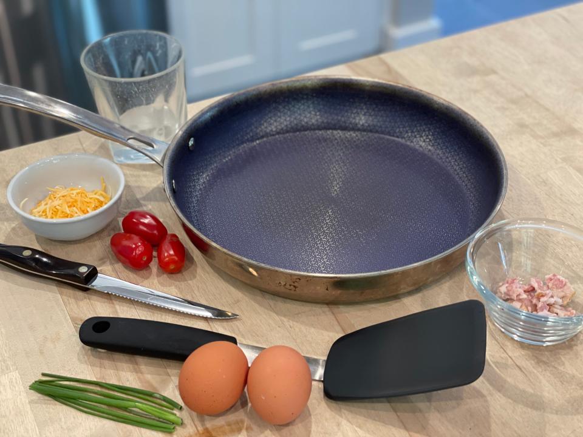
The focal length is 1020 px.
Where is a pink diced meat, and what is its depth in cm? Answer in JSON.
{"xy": [538, 295], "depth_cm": 72.1}
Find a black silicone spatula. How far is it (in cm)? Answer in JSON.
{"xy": [349, 355], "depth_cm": 69.5}
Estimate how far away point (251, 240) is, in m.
0.79
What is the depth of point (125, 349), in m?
0.71
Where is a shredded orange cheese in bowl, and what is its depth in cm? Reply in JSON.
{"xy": [70, 202], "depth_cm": 80.8}
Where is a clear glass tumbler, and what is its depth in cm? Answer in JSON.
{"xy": [138, 85], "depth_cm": 87.1}
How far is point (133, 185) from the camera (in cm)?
87.5
